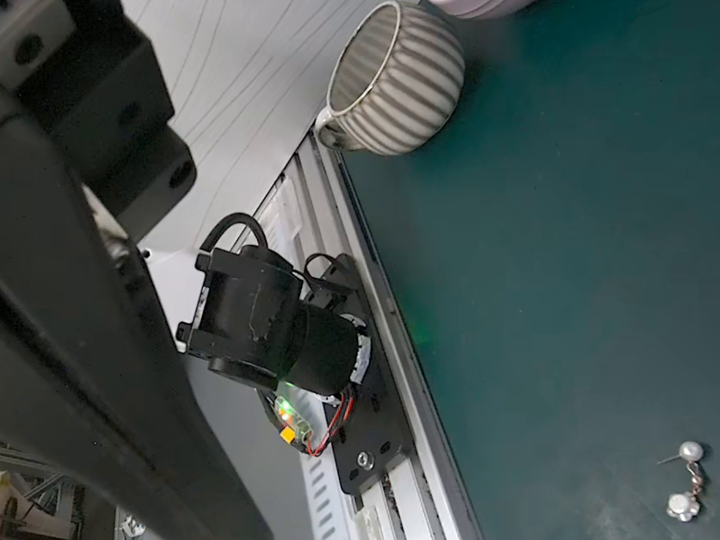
What's the camera's distance to pixel [481, 268]?
(1) 62.2 centimeters
(2) 41.4 centimeters
2
Compute the norm of the vector from pixel [717, 284] to pixel [335, 413].
(1) 50.8 centimeters
(2) 24.6 centimeters
(3) 104.7 centimeters
(4) 215.9 centimeters
2
Can you see whether pixel [668, 426] or pixel [393, 52] is farther from the camera?
(1) pixel [668, 426]
(2) pixel [393, 52]
2
Tell me the distance from the camera to pixel [574, 106].
(1) 8.7 centimeters
(2) 19.0 centimeters
(3) 41.3 centimeters
3
what is distance of pixel [717, 284] to the camera
(1) 132.7 centimeters
(2) 30.8 centimeters
(3) 64.0 centimeters
(4) 14.9 centimeters
2
Quick one: depth of pixel [335, 413]?
(1) 21.2 centimeters
(2) 4.6 centimeters
(3) 9.9 centimeters
(4) 45.6 centimeters
4
